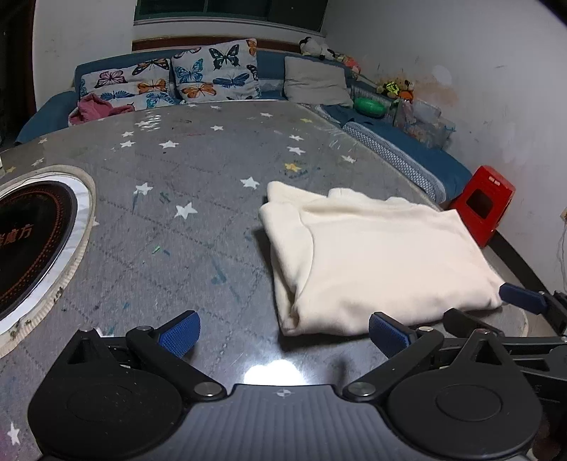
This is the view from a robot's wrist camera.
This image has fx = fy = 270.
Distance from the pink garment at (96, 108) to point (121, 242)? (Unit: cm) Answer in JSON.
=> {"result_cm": 138.7}
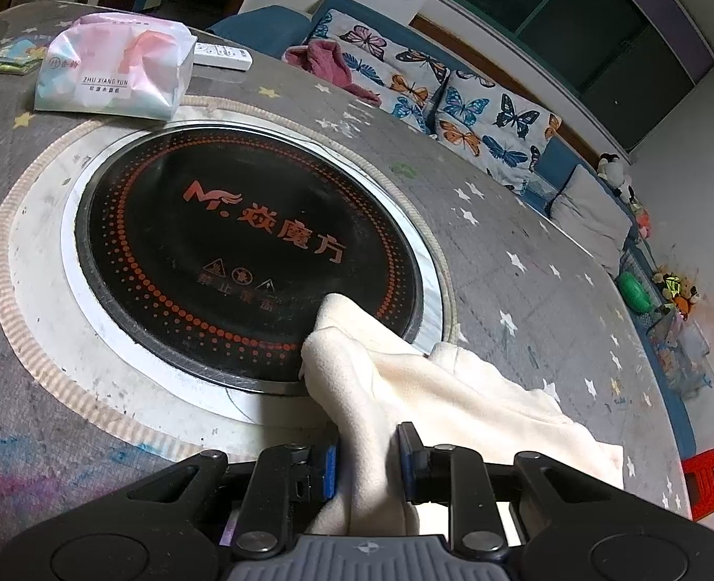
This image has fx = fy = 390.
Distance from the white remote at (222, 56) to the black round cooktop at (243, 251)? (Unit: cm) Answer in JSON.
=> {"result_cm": 28.6}
